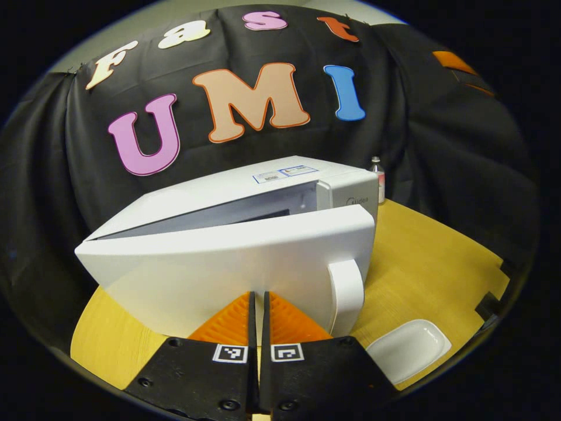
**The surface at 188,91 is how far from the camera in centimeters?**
~43.0cm

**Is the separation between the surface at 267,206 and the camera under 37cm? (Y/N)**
Y

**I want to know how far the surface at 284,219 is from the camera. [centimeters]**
~12.8cm

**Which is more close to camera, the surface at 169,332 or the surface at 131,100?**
the surface at 169,332

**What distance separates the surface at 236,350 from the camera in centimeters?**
~5.9cm

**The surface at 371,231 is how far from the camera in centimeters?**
~12.0cm

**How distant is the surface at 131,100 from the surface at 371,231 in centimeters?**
~77.1cm

